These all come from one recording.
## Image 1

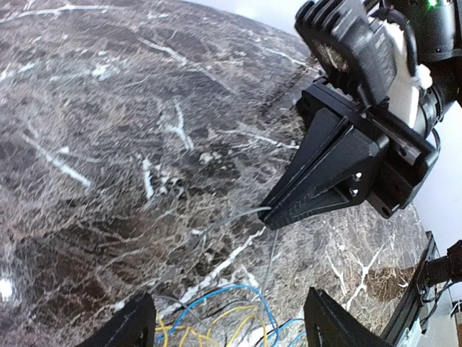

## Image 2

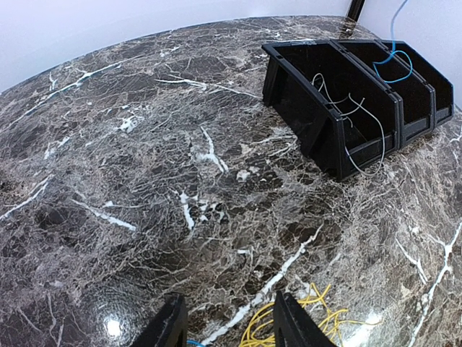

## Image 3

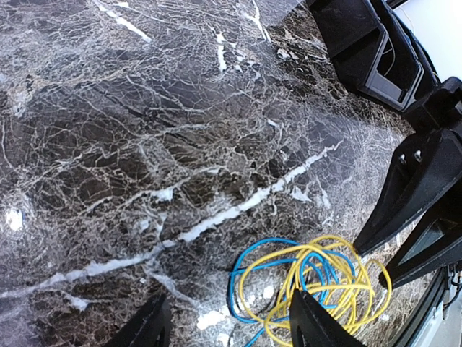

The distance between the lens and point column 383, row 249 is 0.217 m.
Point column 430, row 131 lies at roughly 0.122 m from the camera.
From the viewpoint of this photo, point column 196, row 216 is 0.131 m away.
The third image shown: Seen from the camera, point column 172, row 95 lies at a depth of 0.142 m.
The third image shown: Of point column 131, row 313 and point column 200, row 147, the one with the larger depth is point column 200, row 147.
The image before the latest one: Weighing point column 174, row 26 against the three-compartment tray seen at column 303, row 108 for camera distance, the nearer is the three-compartment tray seen at column 303, row 108.
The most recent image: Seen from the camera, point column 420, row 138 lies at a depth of 0.114 m.
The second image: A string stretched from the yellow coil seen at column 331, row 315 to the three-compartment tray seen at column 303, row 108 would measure 0.213 m.
